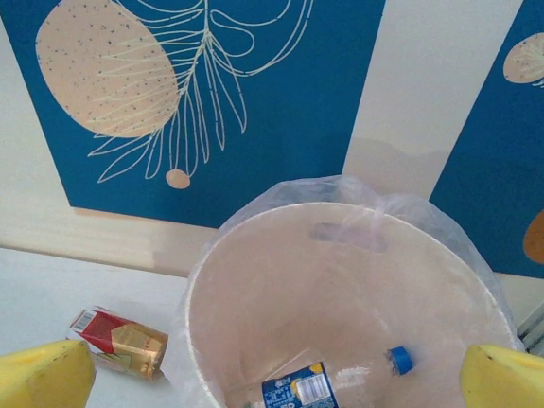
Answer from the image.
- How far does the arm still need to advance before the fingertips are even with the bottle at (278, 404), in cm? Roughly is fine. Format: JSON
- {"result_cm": 21}
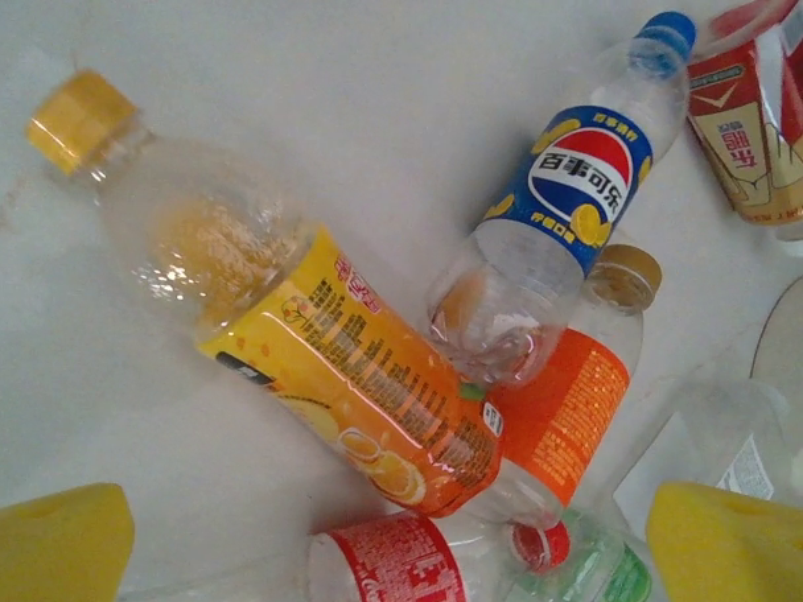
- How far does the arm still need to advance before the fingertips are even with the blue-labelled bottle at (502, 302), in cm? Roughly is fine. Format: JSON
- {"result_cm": 14}
